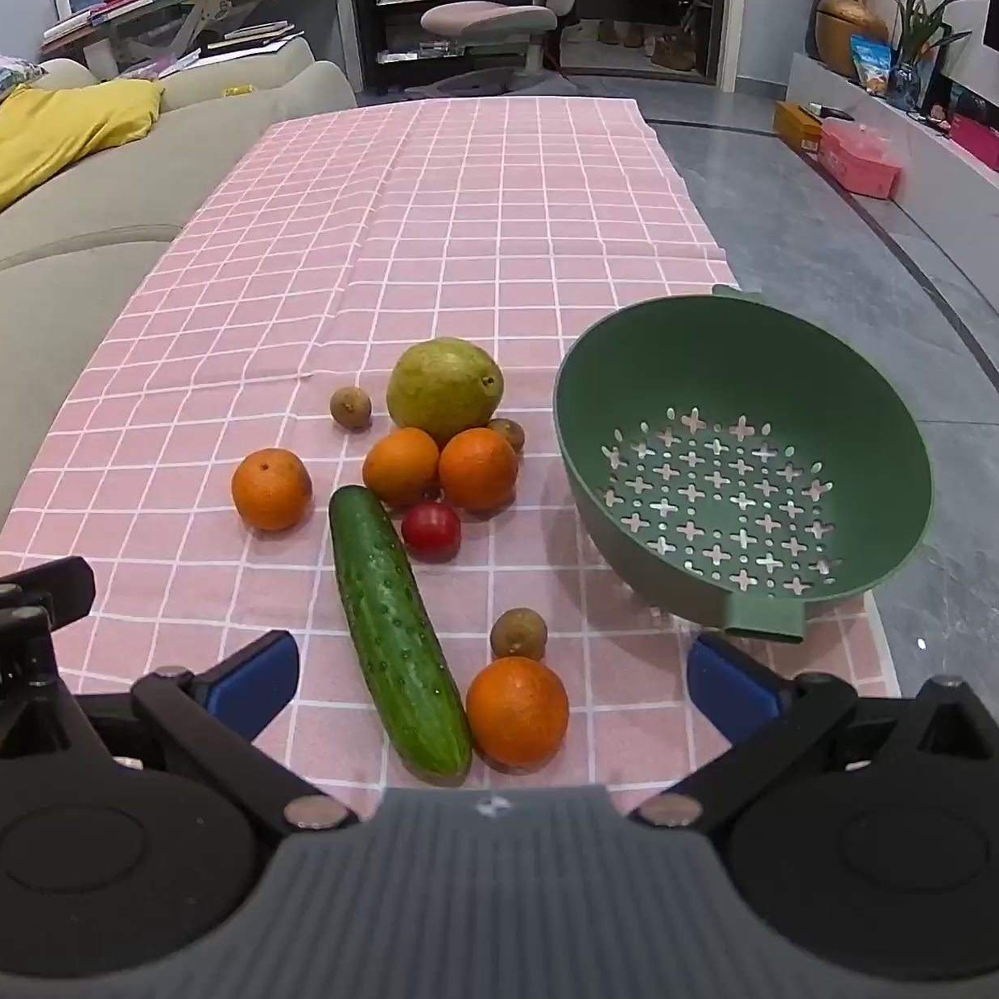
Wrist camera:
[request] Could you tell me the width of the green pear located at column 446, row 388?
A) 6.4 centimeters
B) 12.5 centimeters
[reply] A)
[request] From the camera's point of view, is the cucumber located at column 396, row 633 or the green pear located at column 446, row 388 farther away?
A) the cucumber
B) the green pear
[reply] B)
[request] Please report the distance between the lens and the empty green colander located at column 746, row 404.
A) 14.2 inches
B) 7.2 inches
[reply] A)
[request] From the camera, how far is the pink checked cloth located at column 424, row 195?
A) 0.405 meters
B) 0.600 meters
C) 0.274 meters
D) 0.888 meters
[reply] B)
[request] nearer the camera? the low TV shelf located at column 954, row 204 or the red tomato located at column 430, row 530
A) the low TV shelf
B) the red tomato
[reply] B)
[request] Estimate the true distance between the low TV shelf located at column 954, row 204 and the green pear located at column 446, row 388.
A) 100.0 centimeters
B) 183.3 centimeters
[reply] B)
